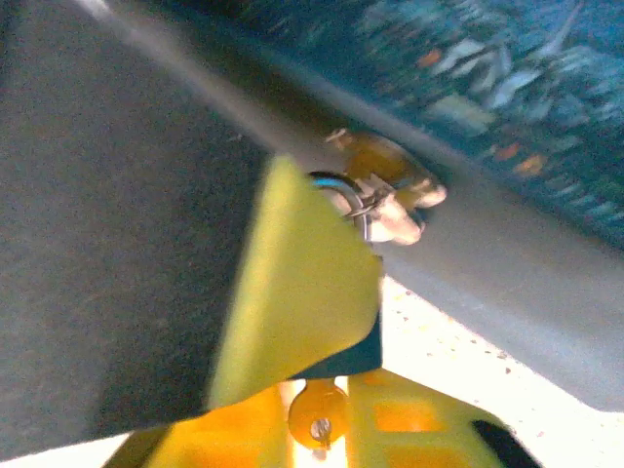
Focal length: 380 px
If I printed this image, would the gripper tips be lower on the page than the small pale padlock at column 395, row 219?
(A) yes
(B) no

(A) yes

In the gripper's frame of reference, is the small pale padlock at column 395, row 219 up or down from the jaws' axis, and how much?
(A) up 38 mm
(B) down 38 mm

(A) up 38 mm

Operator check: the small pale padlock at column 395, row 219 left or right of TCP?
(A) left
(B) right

(B) right

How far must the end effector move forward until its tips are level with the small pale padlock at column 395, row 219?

11 mm

